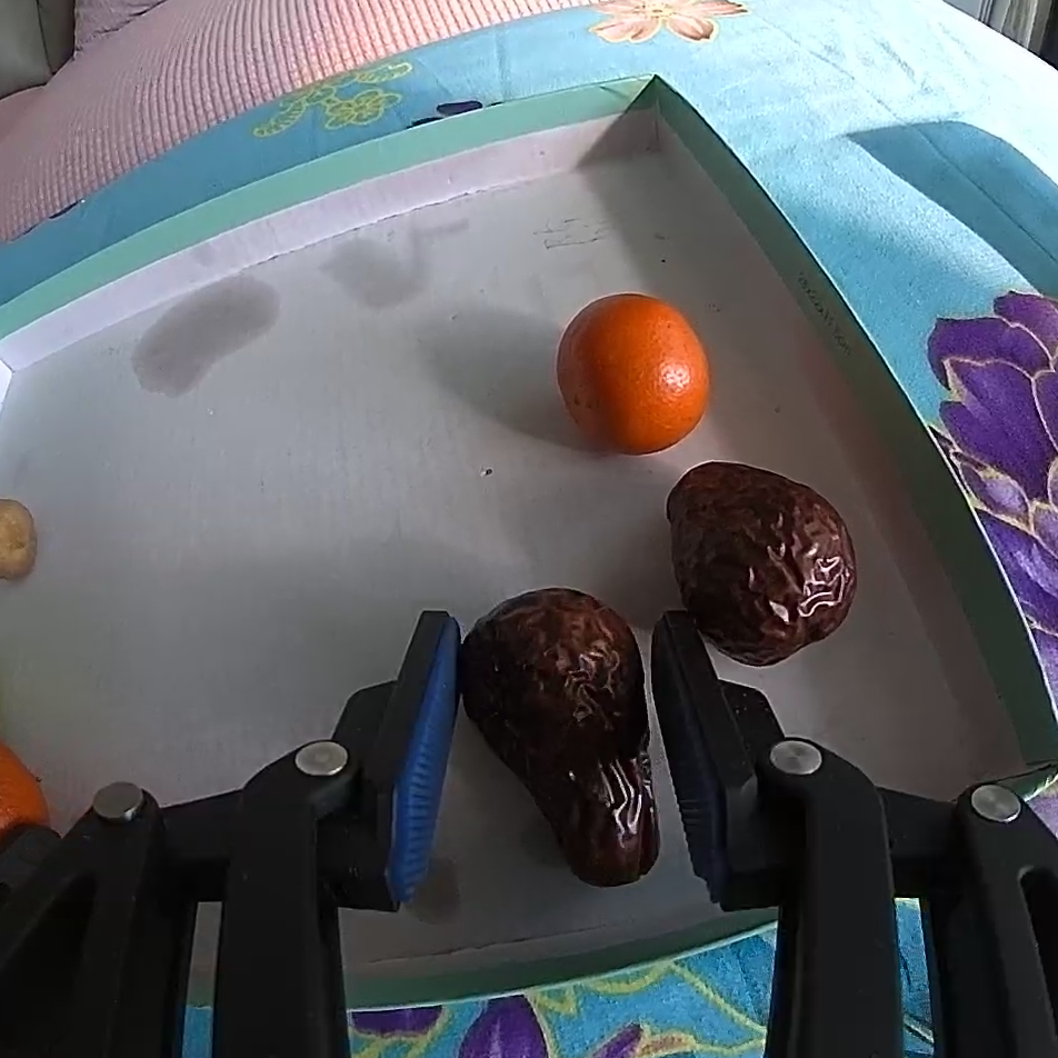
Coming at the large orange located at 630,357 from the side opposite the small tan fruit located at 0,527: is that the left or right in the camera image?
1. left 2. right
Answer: 2. right
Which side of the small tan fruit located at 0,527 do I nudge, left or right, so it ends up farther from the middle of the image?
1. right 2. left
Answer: 1. right
